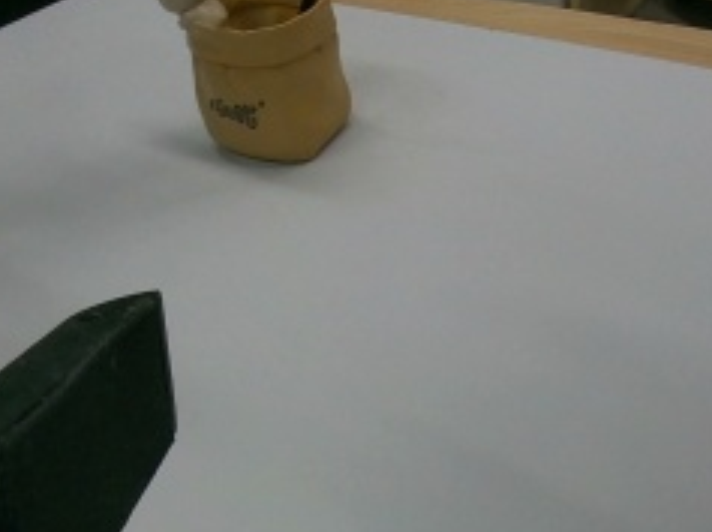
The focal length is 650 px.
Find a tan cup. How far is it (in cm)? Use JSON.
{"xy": [271, 85], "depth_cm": 32.6}
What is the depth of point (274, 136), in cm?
34.4
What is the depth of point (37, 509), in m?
0.063
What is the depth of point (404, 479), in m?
0.216
